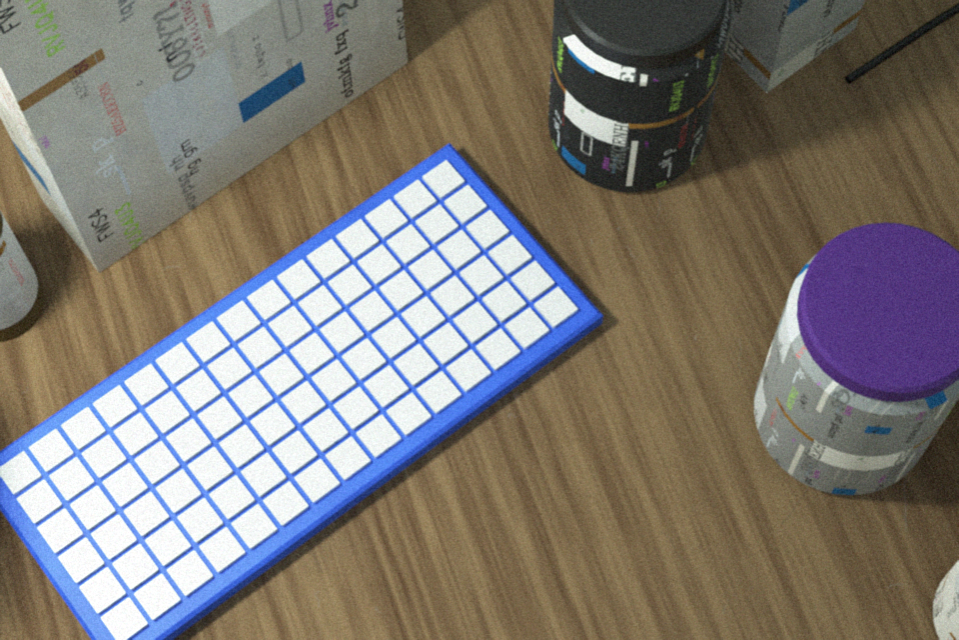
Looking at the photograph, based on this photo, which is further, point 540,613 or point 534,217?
point 534,217

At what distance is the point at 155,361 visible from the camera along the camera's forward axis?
2.987ft

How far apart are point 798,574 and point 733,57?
0.970 feet

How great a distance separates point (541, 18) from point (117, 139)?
27.0 centimetres

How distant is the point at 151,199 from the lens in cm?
92.4

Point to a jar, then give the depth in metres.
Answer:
(863, 359), 0.773 metres

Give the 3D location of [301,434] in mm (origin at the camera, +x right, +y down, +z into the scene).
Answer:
(-89, 57, 890)

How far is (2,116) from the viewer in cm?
87.2

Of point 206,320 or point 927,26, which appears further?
point 927,26

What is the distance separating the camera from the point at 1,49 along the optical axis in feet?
2.46

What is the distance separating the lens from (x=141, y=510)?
0.88 metres

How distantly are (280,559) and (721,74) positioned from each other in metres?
0.36

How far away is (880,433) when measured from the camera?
805 mm

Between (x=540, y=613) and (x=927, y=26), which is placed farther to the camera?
(x=927, y=26)

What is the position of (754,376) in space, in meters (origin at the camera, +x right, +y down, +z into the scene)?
(0.142, 0.029, 0.919)

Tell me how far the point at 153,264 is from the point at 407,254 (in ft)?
0.45

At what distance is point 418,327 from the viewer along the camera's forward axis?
913 mm

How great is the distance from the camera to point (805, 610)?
34.21 inches
